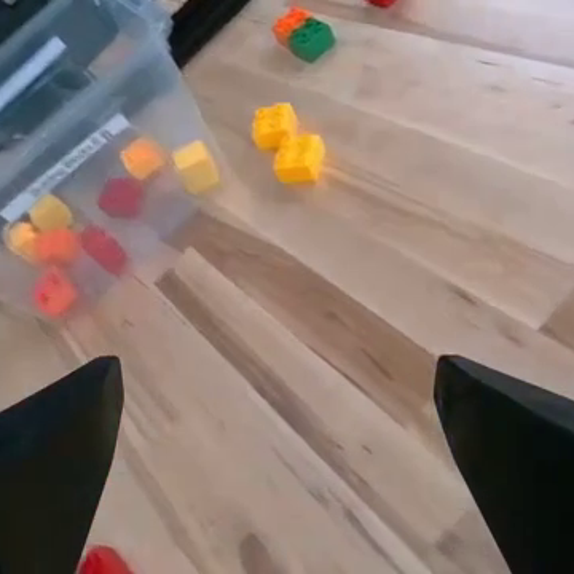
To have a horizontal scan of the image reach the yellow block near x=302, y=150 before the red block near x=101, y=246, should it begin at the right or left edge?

right

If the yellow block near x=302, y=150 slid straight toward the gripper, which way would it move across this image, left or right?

left

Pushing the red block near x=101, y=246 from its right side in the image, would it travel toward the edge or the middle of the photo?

the edge

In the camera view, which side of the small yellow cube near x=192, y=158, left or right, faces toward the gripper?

right

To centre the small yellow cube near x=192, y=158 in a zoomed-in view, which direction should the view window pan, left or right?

left

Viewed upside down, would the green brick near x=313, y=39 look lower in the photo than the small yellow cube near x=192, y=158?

yes

